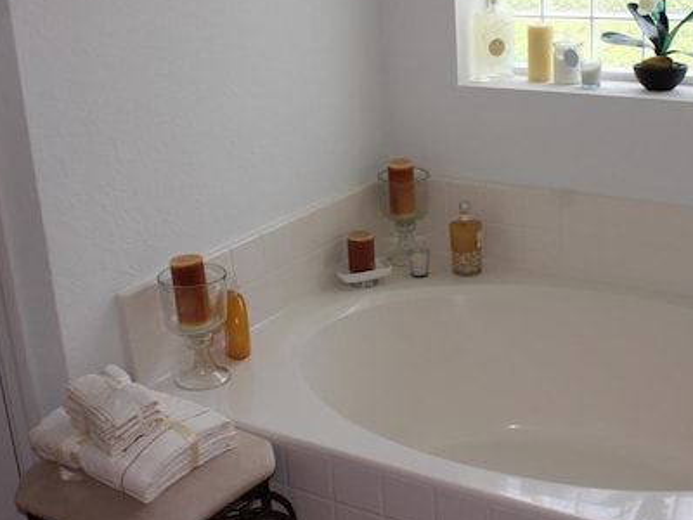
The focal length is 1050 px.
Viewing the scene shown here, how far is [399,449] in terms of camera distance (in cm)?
204

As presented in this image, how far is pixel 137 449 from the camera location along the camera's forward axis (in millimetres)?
1922

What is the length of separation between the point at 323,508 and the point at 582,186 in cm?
110

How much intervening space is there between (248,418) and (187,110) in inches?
27.4

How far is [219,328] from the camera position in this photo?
2310 mm

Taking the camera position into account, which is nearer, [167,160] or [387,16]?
[167,160]

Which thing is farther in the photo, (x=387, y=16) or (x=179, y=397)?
(x=387, y=16)

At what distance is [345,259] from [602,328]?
706 millimetres

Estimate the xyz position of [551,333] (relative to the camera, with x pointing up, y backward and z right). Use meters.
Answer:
(-0.19, -2.72, 0.53)

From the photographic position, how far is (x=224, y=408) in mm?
2247

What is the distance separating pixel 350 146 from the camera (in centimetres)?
286

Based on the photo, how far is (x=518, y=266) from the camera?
2.85 m

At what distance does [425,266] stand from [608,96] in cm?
67

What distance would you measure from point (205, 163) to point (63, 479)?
2.58ft

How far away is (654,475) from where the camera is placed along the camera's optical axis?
2.52 metres

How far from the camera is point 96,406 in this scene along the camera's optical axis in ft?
6.31

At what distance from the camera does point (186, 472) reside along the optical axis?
76.8 inches

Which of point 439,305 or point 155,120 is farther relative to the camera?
point 439,305

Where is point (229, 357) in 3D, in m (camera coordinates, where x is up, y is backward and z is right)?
(-0.23, -2.46, -0.27)

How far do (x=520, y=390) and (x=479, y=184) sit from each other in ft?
1.85

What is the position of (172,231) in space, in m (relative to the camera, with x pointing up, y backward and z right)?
(0.06, -2.37, -0.39)
